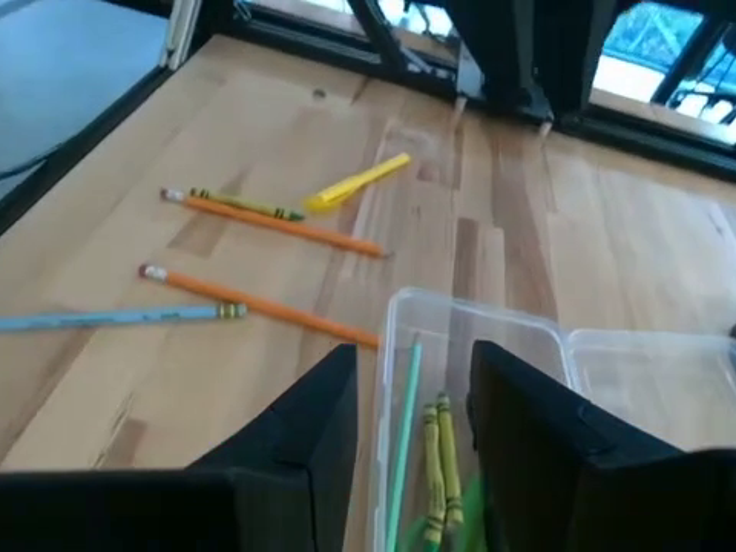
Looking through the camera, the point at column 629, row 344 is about 0.390 meters away.
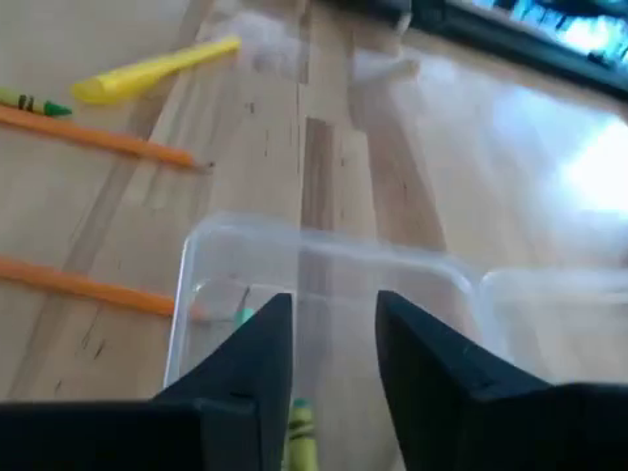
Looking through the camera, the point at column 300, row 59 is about 0.336 meters away.
